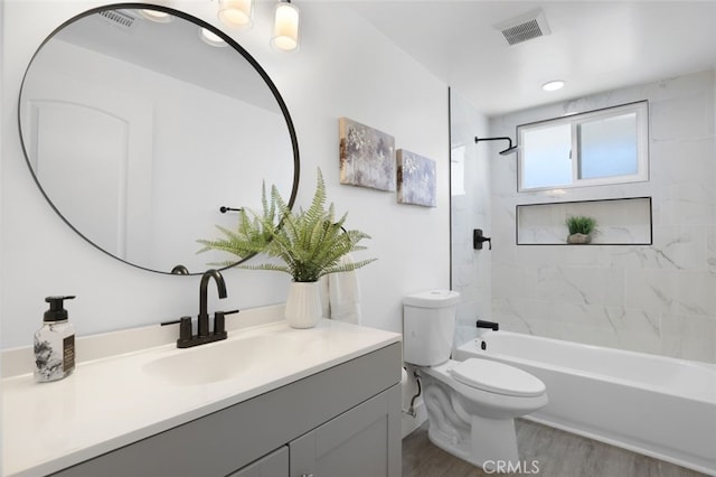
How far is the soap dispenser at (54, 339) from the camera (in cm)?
82.8
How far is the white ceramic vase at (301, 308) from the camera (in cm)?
130.7
